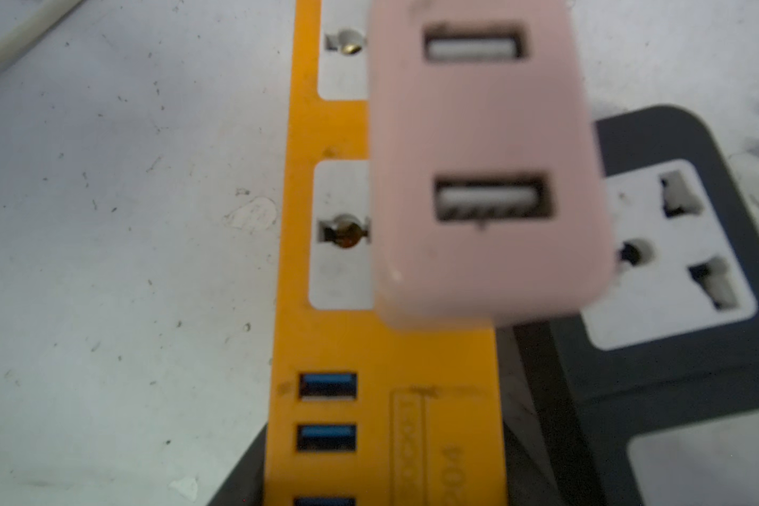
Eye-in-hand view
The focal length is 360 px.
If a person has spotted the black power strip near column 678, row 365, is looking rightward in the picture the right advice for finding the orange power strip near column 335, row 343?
no
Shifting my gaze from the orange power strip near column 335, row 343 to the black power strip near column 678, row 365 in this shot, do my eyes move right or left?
right
